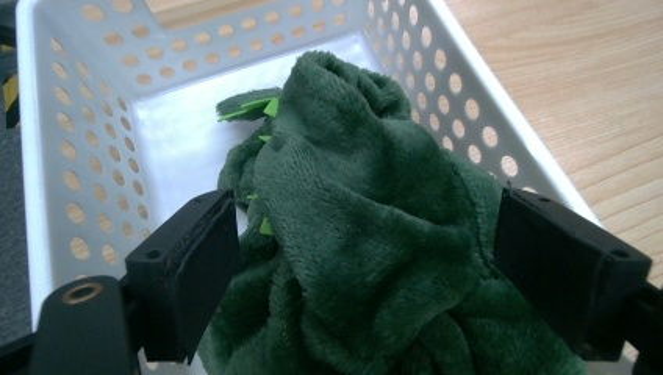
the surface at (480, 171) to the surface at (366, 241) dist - 6 centimetres
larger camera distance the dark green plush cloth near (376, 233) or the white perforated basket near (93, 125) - the white perforated basket
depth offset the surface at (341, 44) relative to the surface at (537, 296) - 14 centimetres
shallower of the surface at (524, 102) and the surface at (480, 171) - the surface at (480, 171)
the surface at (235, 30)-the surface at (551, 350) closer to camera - the surface at (551, 350)
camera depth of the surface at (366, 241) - 10 centimetres
